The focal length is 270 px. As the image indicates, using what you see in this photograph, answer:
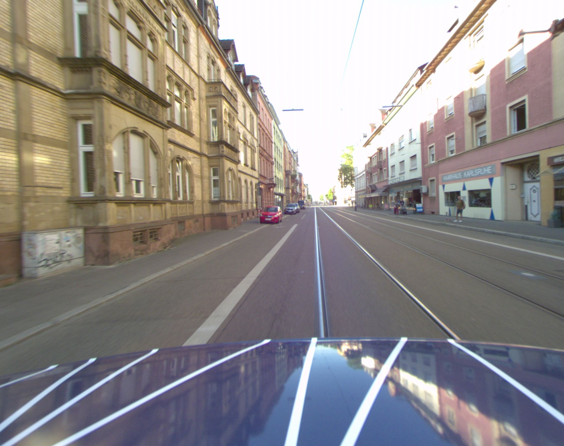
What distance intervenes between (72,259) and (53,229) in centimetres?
89

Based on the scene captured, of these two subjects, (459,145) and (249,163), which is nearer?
(459,145)

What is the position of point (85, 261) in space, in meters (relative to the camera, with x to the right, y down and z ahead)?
(-5.05, 0.97, 7.74)

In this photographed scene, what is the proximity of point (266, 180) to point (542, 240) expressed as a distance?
100.0 ft

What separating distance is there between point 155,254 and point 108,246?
6.88 ft

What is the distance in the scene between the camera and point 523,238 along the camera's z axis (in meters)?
9.50

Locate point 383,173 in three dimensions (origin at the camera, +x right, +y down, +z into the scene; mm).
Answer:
(16805, -8090, 41369)

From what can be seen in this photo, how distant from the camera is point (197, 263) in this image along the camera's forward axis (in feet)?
28.5

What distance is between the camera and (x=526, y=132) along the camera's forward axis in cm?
1197

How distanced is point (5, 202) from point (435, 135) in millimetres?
26766

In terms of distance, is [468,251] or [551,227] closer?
[468,251]

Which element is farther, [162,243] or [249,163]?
[249,163]

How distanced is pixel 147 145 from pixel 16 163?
11.5ft

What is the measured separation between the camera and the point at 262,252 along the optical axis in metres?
9.80

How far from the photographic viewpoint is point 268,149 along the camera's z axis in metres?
38.0

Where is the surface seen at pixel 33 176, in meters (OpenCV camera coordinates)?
(-5.76, -1.12, 6.97)

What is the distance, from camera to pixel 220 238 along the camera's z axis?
14229mm

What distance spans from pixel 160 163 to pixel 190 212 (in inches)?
199

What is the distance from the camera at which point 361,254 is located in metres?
8.27

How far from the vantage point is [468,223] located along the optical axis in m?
15.2

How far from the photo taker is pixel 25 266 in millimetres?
6653

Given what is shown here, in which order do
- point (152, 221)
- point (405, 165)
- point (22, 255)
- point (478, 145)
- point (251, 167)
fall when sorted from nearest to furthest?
point (22, 255), point (152, 221), point (478, 145), point (251, 167), point (405, 165)

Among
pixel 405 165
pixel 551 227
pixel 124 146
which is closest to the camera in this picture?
pixel 124 146
